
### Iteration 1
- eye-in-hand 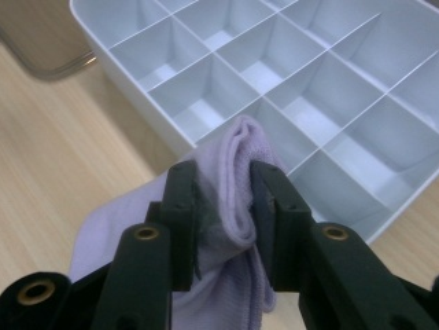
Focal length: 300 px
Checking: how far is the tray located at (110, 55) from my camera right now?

It's about 22.5 centimetres away.

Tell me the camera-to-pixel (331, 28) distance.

It's about 33.6 centimetres away.

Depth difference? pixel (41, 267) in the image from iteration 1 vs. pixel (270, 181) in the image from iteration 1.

I'd say 14.5 centimetres.

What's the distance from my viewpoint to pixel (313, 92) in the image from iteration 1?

It's about 31.0 centimetres away.


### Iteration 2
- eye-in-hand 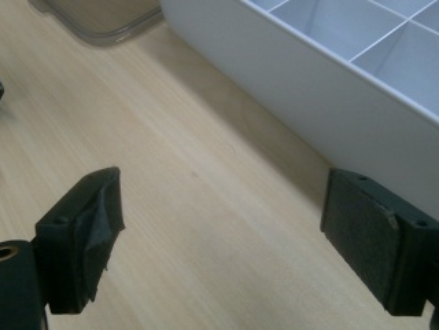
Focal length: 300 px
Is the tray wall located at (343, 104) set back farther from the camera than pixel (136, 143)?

no

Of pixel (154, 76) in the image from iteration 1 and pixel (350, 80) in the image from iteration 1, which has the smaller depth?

The closer one is pixel (350, 80) in the image from iteration 1.

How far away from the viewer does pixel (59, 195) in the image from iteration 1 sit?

It's about 25.8 centimetres away.

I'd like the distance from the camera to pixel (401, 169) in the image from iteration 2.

I'd say 15.2 centimetres.

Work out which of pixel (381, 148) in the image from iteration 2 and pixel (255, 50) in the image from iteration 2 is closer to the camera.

Pixel (381, 148) in the image from iteration 2 is closer to the camera.

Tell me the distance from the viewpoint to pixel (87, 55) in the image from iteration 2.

I'd estimate 25.6 centimetres.

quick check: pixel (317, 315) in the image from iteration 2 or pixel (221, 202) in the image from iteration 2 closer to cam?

It looks like pixel (317, 315) in the image from iteration 2 is nearer.

